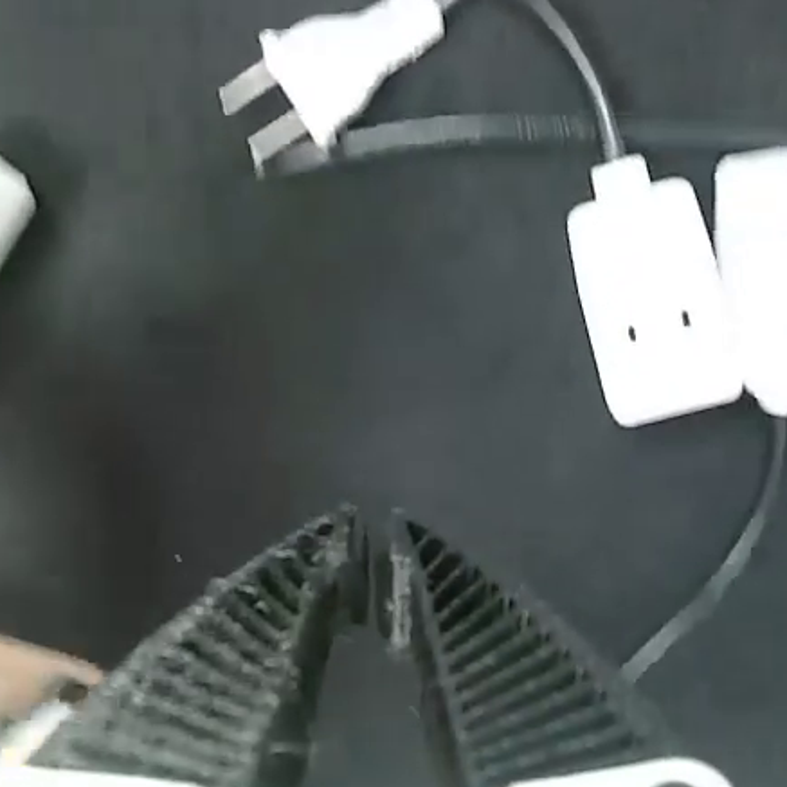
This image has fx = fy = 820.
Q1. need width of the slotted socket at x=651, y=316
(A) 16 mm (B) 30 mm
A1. (B)

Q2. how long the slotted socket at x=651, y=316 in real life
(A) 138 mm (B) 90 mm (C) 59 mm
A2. (C)

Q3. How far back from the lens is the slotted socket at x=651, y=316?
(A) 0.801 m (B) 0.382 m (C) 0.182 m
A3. (C)

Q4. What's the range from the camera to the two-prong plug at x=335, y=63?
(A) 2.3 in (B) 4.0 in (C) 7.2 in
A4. (C)

